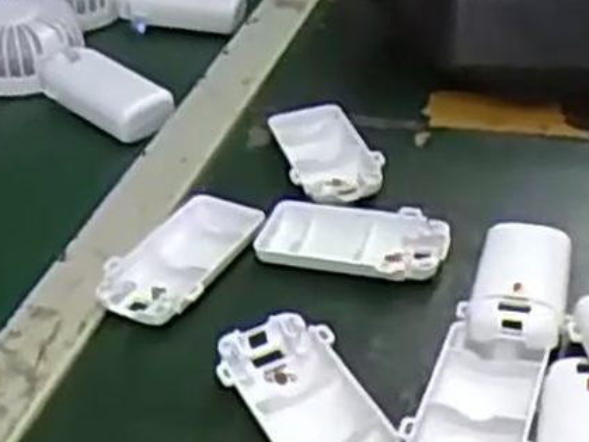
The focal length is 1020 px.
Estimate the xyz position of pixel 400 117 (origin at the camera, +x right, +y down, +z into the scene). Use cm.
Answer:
(6.8, -6.7, 64.9)

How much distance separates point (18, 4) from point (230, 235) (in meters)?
0.306

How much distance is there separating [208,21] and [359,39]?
0.559ft

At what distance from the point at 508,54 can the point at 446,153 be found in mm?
73

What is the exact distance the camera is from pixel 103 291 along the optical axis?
49.9cm

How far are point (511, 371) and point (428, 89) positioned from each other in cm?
27.1

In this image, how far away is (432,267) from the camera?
49.5cm

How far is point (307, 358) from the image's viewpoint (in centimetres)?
45.5

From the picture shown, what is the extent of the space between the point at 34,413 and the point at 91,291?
0.266ft

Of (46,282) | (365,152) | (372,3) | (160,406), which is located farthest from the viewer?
(372,3)

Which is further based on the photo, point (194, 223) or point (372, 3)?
point (372, 3)

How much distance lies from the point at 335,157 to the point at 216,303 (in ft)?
0.456

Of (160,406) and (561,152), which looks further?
(561,152)

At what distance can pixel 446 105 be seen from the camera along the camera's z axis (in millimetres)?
638

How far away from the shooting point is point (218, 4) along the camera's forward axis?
2.646ft

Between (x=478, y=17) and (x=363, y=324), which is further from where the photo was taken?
(x=478, y=17)

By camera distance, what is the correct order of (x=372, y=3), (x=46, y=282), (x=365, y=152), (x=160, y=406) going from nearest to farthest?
(x=160, y=406) → (x=46, y=282) → (x=365, y=152) → (x=372, y=3)

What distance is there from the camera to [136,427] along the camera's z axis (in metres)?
0.437

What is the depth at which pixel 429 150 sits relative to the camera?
613mm

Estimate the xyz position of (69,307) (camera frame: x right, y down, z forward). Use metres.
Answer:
(-0.109, 0.042, 0.502)

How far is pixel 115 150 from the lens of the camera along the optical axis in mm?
659

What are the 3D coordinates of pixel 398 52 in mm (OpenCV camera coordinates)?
(70, -112, 670)

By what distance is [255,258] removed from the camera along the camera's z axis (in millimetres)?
520
